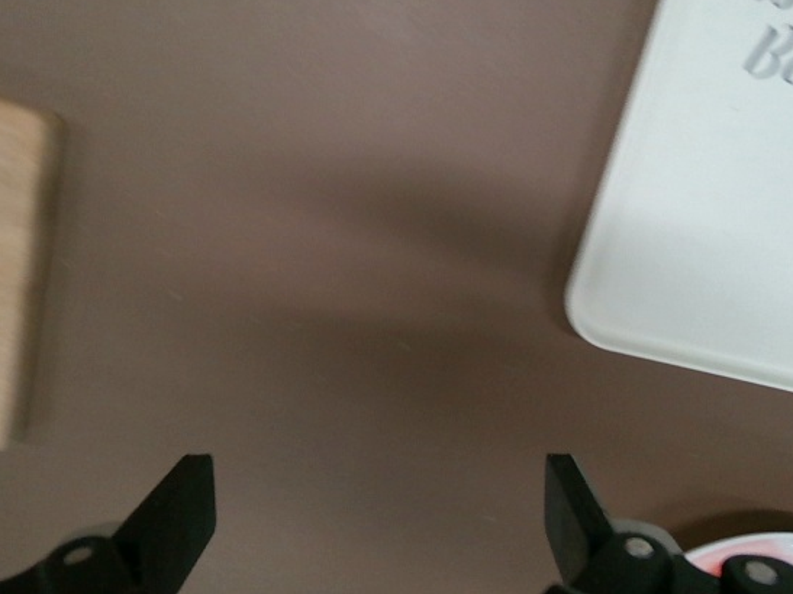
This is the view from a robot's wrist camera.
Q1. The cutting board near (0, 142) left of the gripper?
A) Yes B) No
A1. A

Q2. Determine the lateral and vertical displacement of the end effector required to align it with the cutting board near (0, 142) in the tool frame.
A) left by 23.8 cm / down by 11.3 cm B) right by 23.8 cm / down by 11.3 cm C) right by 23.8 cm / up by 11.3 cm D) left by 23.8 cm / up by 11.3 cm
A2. D

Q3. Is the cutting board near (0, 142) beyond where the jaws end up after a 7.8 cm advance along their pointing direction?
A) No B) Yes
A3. B

